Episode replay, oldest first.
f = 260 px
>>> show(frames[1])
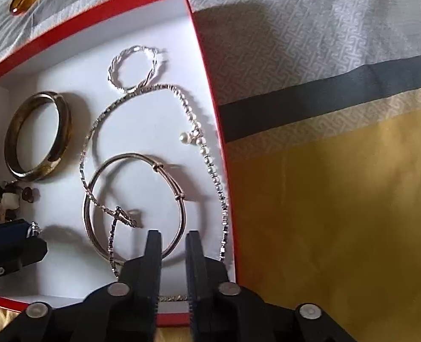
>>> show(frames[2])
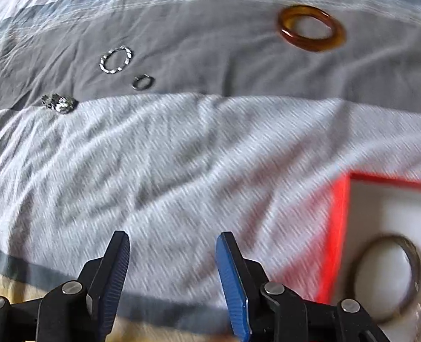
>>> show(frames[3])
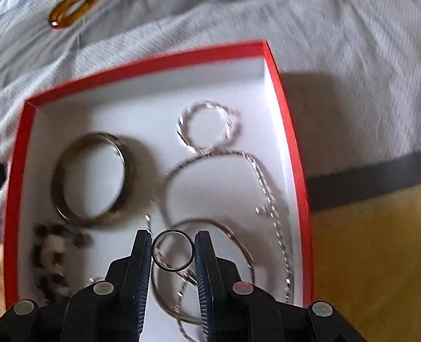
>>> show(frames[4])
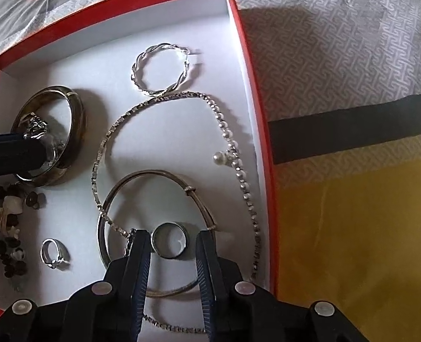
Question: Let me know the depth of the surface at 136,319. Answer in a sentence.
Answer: Judging by eye, the surface at 136,319 is 6.9 cm from the camera.

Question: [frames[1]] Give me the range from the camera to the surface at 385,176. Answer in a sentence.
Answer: The z-distance from the camera to the surface at 385,176 is 12.8 cm.

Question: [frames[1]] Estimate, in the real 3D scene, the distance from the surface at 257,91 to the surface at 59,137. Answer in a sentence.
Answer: The actual distance between the surface at 257,91 and the surface at 59,137 is close to 13.8 cm.

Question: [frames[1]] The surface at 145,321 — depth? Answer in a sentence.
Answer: The camera sees the surface at 145,321 at a depth of 6.7 cm.

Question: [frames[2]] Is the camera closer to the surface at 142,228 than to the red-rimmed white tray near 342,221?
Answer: Nope

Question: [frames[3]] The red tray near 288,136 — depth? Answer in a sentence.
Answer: From the lens, the red tray near 288,136 is about 14.5 cm away.

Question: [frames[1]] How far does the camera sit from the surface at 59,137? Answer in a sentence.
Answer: The camera is separated from the surface at 59,137 by 16.4 cm.

